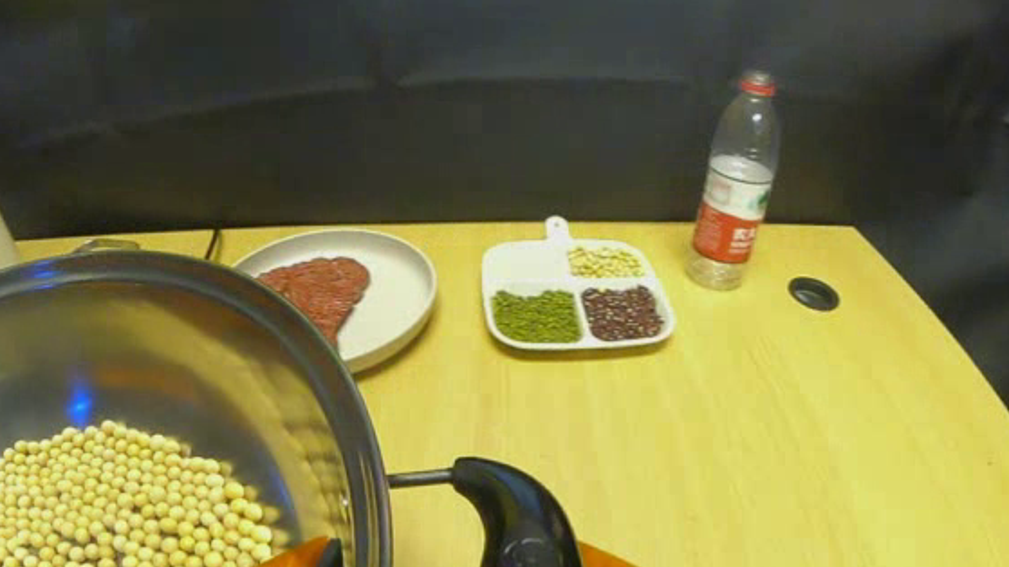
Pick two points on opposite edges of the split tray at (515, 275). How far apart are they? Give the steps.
Physical span ≈ 16.4 cm
Opposite edges: (481, 284), (661, 284)
Span in the image = 661 − 481 = 180 px
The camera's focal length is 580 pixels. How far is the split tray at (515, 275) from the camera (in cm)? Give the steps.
Depth = focal length × physical span / span in the image = 580 × 16.4 / 180 = 52.8 cm
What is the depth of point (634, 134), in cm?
54.5
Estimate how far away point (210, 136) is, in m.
0.571
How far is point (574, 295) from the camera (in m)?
0.485
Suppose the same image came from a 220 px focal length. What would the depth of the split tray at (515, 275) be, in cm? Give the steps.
Depth = focal length × physical span / span in the image = 220 × 16.4 / 180 = 20.0 cm
